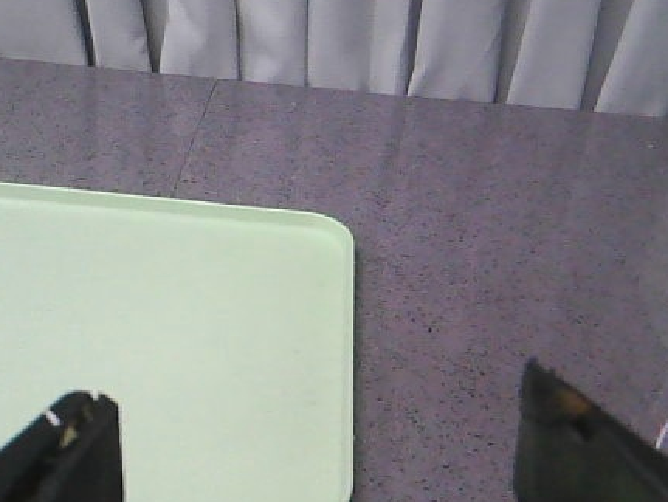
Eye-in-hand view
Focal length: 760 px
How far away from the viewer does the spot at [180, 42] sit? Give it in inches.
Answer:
29.3 in
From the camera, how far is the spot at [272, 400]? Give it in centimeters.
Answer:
40.9 cm
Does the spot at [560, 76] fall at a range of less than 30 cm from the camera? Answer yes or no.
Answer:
no
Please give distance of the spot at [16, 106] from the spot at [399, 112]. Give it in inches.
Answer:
13.8 in
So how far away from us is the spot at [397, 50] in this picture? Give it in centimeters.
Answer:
72.8 cm
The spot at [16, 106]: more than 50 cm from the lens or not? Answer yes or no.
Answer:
yes
